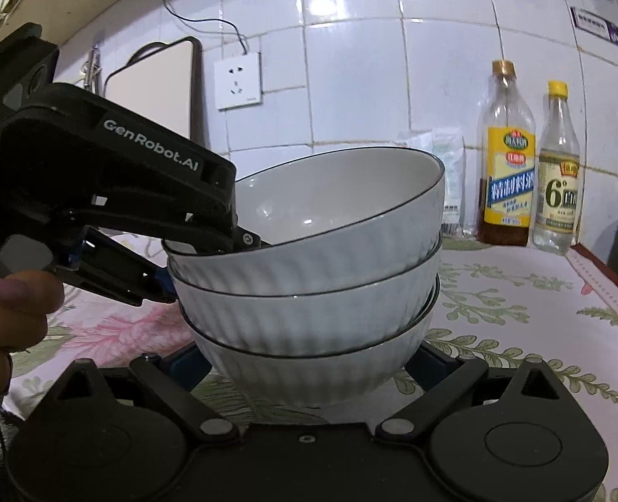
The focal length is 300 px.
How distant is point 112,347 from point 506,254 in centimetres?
43.5

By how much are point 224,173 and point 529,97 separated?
18.57 inches

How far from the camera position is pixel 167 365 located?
90 mm

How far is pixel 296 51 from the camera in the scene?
411 mm

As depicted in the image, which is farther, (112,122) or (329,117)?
(329,117)

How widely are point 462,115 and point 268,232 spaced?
0.377 meters

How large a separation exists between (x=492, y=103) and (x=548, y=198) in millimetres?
151

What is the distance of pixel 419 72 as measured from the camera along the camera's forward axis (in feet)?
1.224

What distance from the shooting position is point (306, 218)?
163 mm

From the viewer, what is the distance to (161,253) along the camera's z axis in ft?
1.329

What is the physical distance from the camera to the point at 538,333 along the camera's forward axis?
18.1cm

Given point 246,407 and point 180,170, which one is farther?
point 246,407

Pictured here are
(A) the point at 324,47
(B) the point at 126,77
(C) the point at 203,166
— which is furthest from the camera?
(B) the point at 126,77

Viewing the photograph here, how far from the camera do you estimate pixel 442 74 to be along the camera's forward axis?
36.2 centimetres

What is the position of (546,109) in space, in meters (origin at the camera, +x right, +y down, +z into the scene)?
(0.355, -0.220, 0.319)

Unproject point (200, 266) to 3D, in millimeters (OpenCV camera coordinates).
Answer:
(-30, 4, 81)

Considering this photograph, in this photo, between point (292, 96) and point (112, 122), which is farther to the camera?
point (292, 96)

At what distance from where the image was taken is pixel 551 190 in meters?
0.318

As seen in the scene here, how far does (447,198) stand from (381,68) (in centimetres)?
21.4

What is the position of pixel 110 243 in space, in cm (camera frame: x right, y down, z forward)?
(-10.6, -0.6, 13.9)

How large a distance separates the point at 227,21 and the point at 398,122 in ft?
1.154

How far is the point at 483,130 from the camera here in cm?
35.2

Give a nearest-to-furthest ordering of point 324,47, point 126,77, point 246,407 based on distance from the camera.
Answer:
1. point 246,407
2. point 324,47
3. point 126,77
